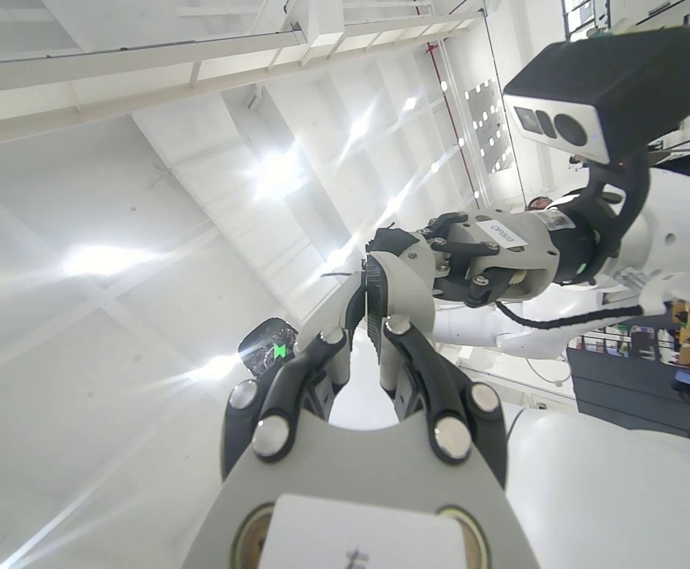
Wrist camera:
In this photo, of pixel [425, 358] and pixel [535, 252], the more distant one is pixel [535, 252].
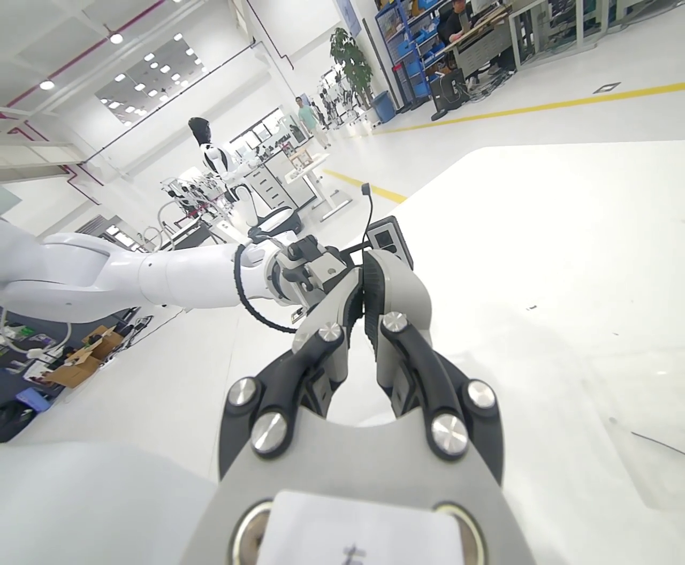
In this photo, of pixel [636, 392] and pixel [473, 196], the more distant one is pixel [473, 196].
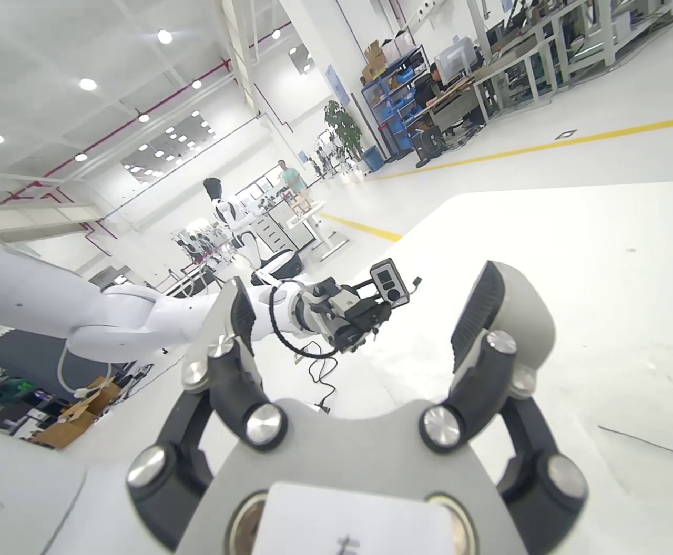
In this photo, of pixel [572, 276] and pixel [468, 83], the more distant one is pixel [468, 83].
